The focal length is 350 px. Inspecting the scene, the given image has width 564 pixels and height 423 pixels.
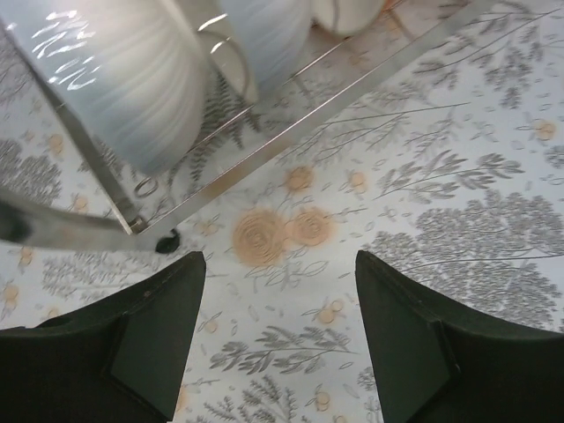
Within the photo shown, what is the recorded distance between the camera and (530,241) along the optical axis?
251mm

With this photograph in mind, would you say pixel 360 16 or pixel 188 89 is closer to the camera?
pixel 188 89

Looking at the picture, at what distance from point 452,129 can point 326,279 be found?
151mm

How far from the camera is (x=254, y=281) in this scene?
26.7 cm

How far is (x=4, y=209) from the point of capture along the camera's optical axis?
128 mm

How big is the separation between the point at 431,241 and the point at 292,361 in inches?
5.41

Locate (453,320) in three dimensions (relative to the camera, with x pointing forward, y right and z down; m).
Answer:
(0.076, 0.038, 0.023)

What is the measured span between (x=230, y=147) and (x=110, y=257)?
5.20 inches

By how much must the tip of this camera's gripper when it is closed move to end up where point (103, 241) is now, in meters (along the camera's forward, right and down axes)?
(0.038, -0.096, -0.005)

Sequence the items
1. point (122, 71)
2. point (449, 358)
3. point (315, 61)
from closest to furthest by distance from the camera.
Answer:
1. point (449, 358)
2. point (122, 71)
3. point (315, 61)

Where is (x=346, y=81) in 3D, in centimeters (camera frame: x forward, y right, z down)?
(27.5, 5.1, -10.7)

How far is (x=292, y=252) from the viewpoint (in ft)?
0.874

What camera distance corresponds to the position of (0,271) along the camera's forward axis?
0.940 feet

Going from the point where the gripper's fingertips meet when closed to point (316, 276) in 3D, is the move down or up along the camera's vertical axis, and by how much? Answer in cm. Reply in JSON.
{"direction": "down", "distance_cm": 2.7}

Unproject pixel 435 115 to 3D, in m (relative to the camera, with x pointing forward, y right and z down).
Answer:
(0.266, 0.119, -0.077)

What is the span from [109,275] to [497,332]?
0.919 ft

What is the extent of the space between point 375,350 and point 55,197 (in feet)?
0.940

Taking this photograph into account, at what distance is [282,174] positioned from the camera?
10.73 inches

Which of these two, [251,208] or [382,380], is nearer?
[382,380]

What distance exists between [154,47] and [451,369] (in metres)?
0.166

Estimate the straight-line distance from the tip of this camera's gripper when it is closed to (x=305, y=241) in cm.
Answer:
11.9

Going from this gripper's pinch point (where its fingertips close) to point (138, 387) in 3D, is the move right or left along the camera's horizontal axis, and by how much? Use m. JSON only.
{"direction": "left", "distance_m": 0.033}

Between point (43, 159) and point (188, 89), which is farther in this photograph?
point (43, 159)

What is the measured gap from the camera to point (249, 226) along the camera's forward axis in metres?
0.271

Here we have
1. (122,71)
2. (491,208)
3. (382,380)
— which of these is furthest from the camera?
(491,208)

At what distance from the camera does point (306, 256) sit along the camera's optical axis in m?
0.265

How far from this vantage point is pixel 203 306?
268 millimetres
